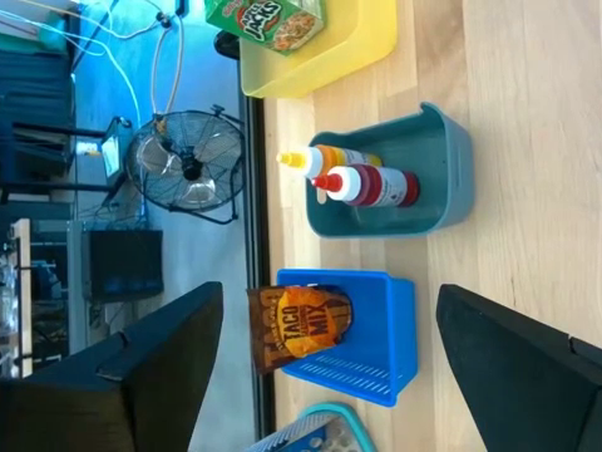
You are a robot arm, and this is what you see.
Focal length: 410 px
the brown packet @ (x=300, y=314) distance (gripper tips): 305 millimeters
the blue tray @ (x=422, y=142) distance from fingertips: 305 millimeters
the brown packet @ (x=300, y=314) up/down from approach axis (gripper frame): down by 163 millimeters
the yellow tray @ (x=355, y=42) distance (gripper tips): 330 millimeters
